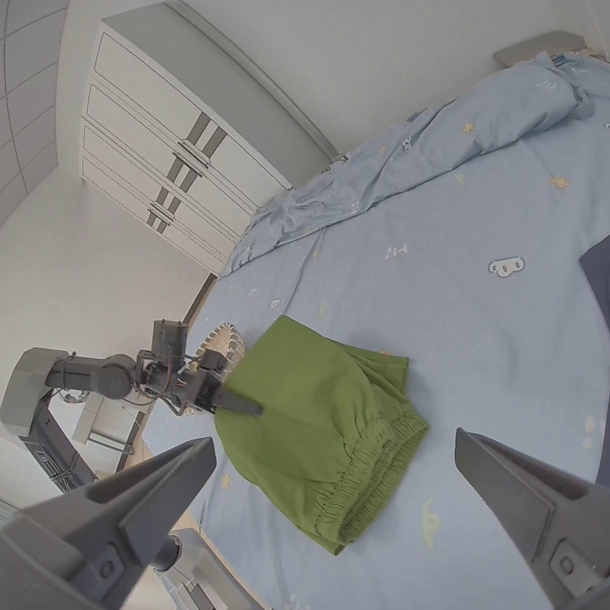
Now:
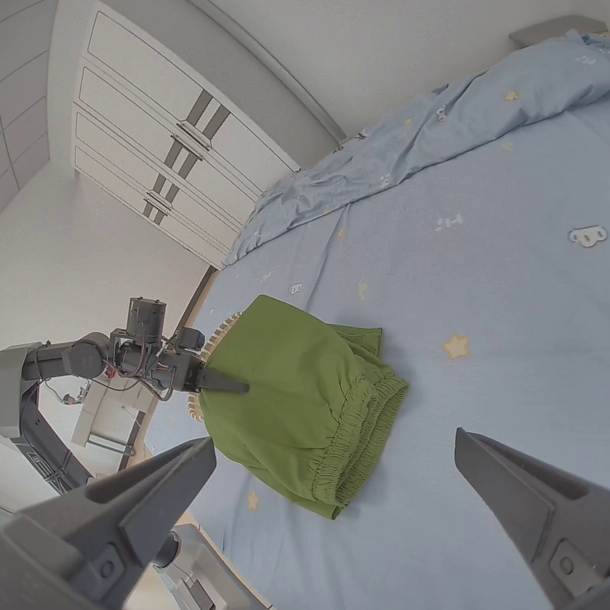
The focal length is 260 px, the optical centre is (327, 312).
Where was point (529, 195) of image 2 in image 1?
[465, 226]
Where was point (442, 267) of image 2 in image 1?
[383, 292]
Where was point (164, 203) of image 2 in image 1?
[166, 214]
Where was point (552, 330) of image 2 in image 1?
[456, 350]
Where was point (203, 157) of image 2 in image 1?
[203, 174]
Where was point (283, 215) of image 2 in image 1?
[271, 234]
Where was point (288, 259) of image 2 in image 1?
[272, 275]
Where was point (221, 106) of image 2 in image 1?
[219, 128]
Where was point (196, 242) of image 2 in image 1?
[197, 251]
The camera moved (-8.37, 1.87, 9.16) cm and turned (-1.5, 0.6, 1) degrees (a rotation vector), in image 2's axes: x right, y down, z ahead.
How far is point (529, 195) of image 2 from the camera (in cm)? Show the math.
In image 1: (465, 226)
Lens distortion: too large to triangulate
Depth: about 33.4 cm
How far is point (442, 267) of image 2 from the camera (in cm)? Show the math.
In image 1: (383, 292)
Lens distortion: too large to triangulate
Depth: about 39.0 cm
